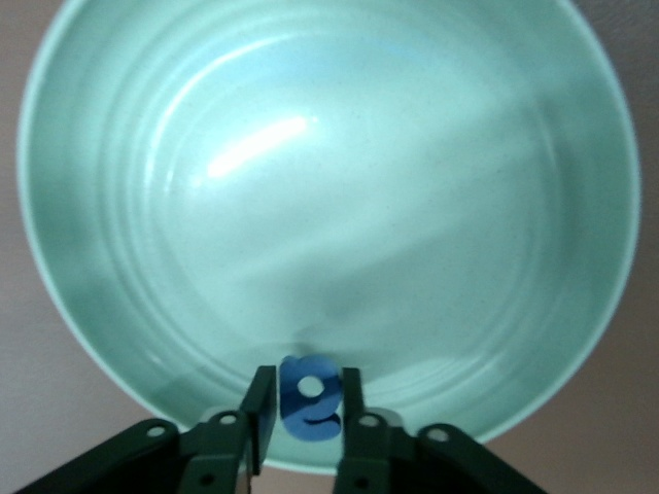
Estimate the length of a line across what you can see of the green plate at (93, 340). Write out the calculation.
True size ≈ 19.6 cm
Edges: (24, 221), (638, 221)
Apparent size = 638 - 24 = 614 px
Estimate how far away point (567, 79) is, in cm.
10.8
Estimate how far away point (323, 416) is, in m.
0.151
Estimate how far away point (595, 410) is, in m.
0.177
